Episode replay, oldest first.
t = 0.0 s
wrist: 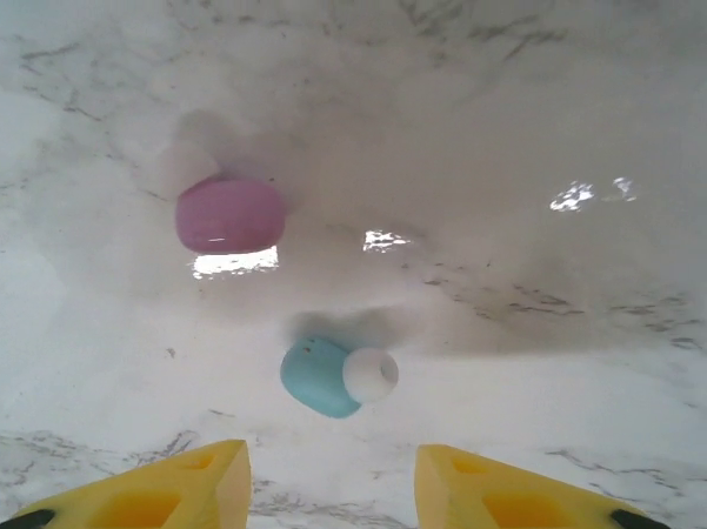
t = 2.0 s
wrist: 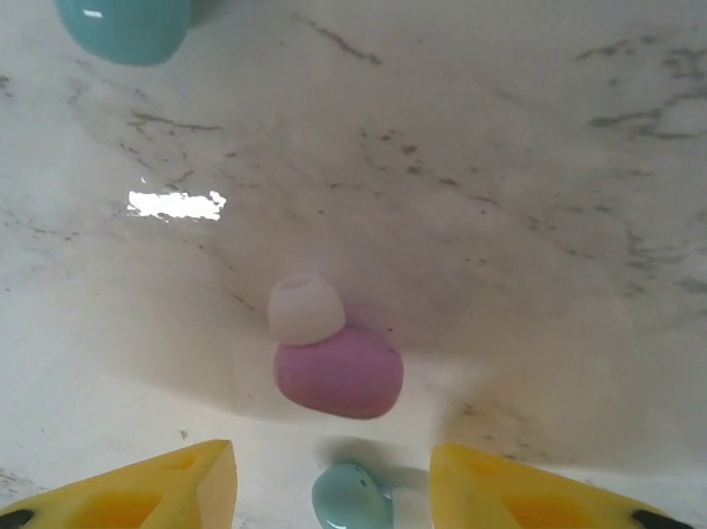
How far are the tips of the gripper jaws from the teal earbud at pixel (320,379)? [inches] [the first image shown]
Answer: ~0.8 inches
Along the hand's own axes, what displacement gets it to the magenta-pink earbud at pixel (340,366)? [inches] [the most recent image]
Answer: right by 0.0 inches, then up by 1.2 inches, then back by 0.4 inches
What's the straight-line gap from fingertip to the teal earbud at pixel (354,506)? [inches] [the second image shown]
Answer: ~0.5 inches
